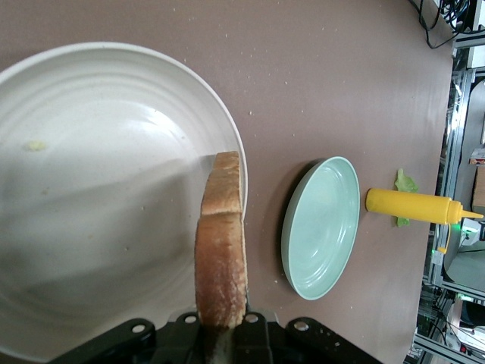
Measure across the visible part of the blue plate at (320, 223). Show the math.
Real span ≈ 19.3 cm
Edge pixels: (302, 296), (337, 157)
Span in the image = √((337 − 302)² + (296 − 157)²) = 143 px
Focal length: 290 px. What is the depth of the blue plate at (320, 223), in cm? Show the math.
Depth = focal length × real span / span in the image = 290 × 19.3 / 143 = 39.1 cm
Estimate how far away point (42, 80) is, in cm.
15.7
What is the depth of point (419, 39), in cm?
70.2
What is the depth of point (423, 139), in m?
0.871
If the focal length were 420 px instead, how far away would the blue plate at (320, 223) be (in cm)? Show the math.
Depth = focal length × real span / span in the image = 420 × 19.3 / 143 = 56.7 cm
